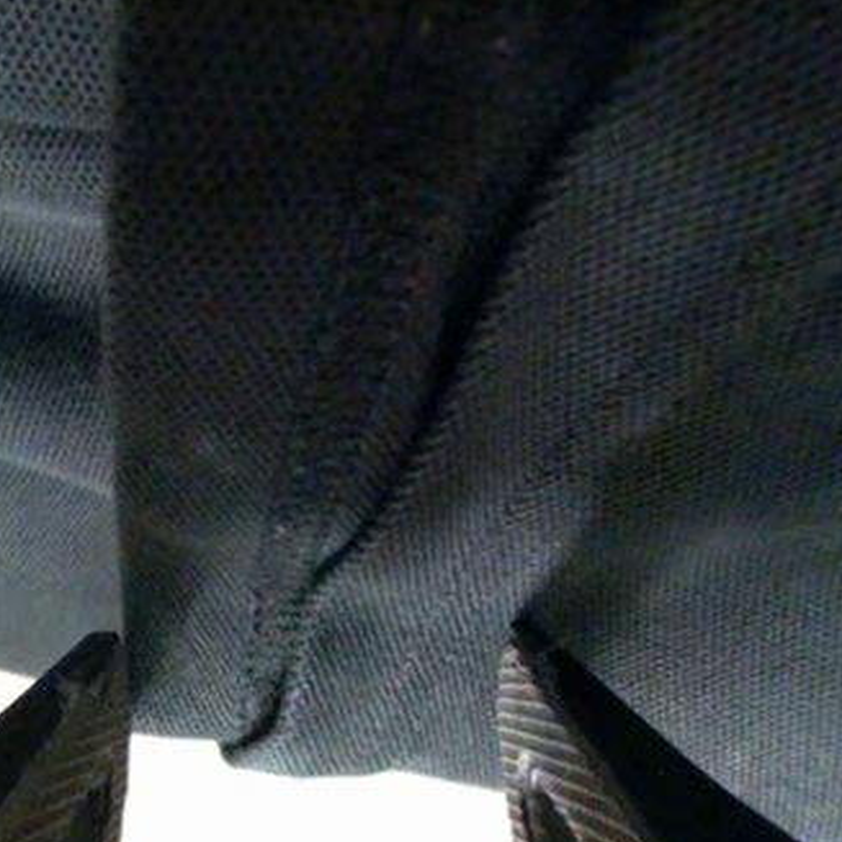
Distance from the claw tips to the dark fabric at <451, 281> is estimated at 51 mm.
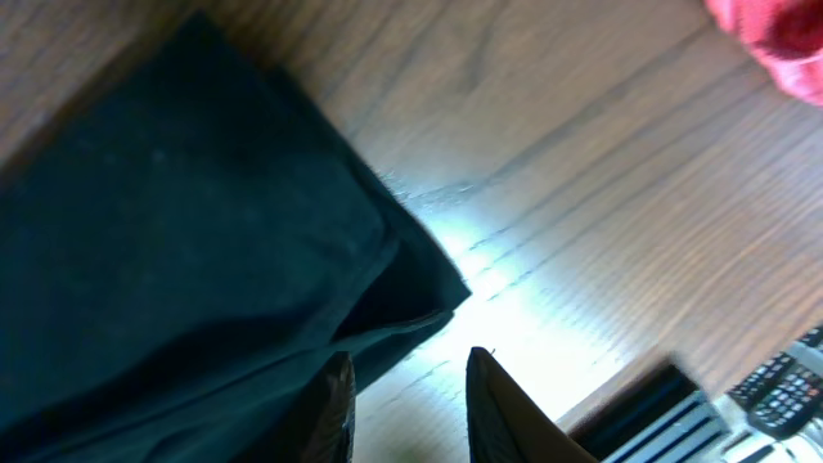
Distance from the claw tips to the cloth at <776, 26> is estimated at 192 mm.
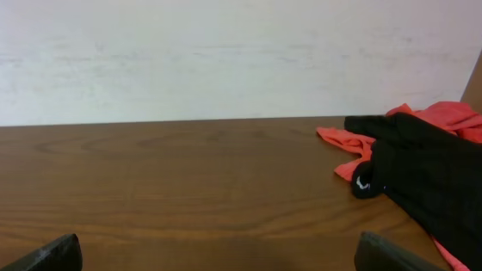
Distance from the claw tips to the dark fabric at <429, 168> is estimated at 402 mm.
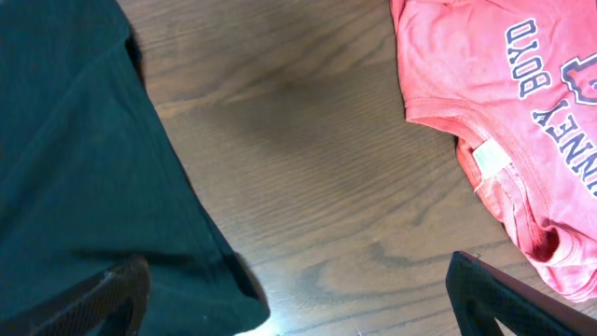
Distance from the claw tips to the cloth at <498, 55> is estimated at 365 mm.
